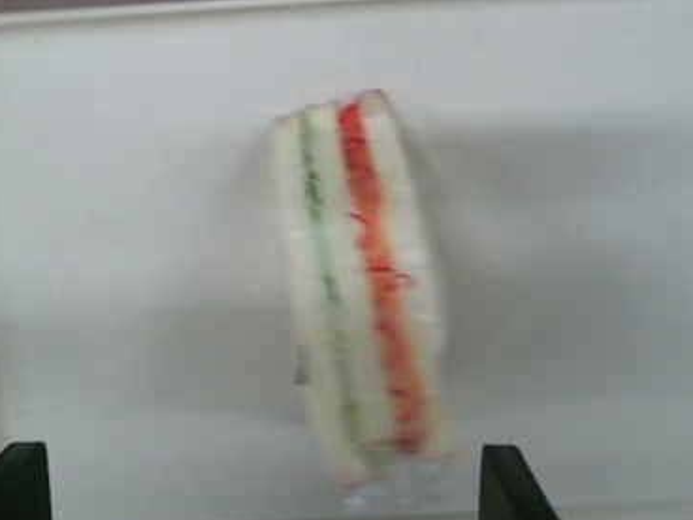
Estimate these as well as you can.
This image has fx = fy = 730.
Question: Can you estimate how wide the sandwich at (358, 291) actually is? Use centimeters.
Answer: 5.0 cm

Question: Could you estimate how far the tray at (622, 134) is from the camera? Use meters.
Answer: 0.307 m

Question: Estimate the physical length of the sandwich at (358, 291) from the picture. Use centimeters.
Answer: 14.7 cm

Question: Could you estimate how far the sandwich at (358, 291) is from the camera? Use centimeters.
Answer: 24.1 cm

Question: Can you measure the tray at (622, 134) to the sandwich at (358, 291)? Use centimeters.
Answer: 14.4 cm

